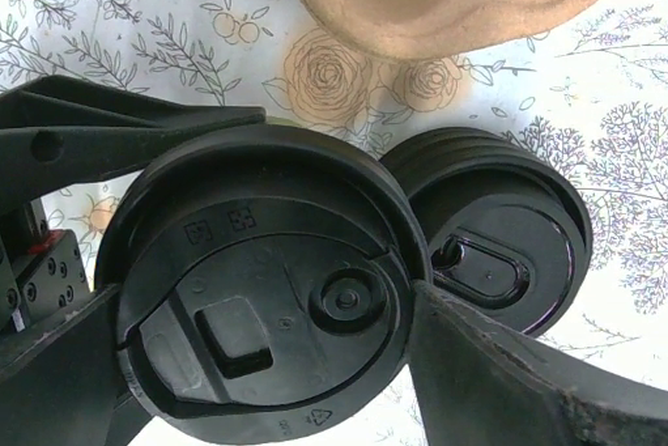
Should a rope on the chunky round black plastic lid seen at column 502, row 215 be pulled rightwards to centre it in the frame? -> No.
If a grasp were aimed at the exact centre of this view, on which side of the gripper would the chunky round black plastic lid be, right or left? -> Right.
